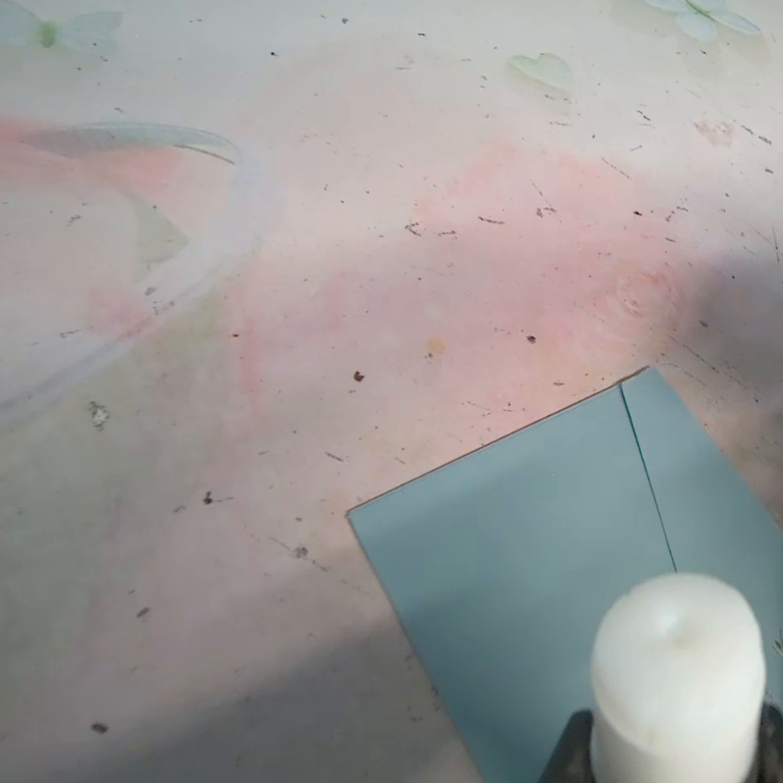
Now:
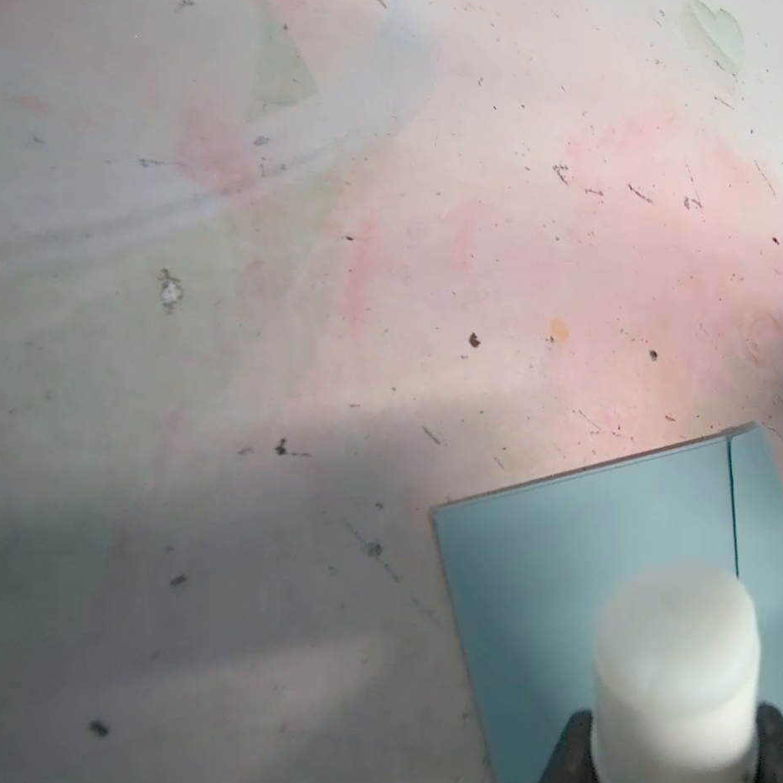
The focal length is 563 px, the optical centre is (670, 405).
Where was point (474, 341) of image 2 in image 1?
[358, 377]
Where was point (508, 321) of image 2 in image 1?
[387, 353]
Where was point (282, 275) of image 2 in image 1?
[185, 379]
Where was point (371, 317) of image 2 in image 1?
[265, 386]
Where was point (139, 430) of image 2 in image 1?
[93, 517]
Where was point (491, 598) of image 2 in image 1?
[413, 563]
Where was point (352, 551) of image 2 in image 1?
[282, 558]
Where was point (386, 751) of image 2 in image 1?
[340, 697]
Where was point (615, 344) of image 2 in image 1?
[493, 342]
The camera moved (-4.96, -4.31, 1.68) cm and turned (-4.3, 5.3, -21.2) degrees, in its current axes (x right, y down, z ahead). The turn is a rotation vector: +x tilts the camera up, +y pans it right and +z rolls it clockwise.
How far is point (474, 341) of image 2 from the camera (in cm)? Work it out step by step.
Match in image 1: (358, 377)
Lens distortion: small
Without the rotation = (358, 377) rotated by (4.3, -5.3, 21.2) degrees = (324, 203)
Disparity in x = 324 - 474 = -150 px
Pixels from centre = 324 - 670 = -346 px
Depth = (focal length * move right - pixels from centre * move ahead) / disparity = (563 * (-4.96) - (-346) * 1.68) / (-150) = (-2792.48 - (-581.28)) / (-150) = -2211.2 / (-150) = 14.7 cm
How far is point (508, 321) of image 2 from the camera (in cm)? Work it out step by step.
Match in image 1: (387, 353)
Lens distortion: small
Without the rotation = (387, 353) rotated by (4.3, -5.3, 21.2) degrees = (363, 191)
Disparity in x = 363 - 508 = -145 px
Pixels from centre = 363 - 670 = -307 px
Depth = (focal length * move right - pixels from centre * move ahead) / disparity = (563 * (-4.96) - (-307) * 1.68) / (-145) = (-2792.48 - (-515.76)) / (-145) = -2276.72 / (-145) = 15.7 cm
